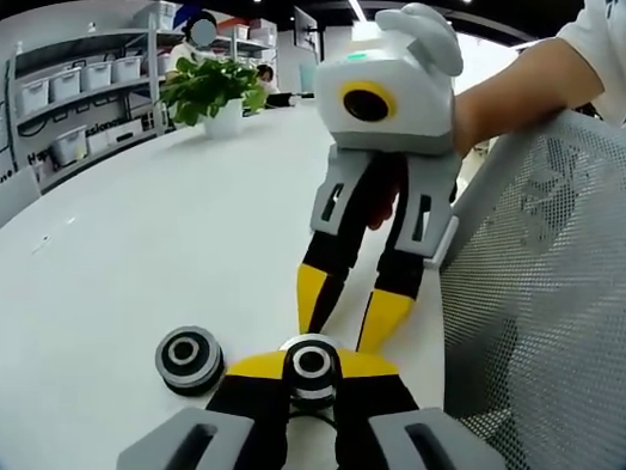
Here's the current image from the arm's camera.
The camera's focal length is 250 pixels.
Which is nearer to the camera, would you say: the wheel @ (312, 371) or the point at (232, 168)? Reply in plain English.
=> The wheel @ (312, 371) is nearer.
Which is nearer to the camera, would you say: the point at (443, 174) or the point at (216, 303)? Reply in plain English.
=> The point at (443, 174) is nearer.
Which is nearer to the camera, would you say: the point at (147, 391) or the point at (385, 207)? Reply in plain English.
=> The point at (147, 391) is nearer.
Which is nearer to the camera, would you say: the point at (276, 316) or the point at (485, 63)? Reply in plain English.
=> The point at (276, 316) is nearer.
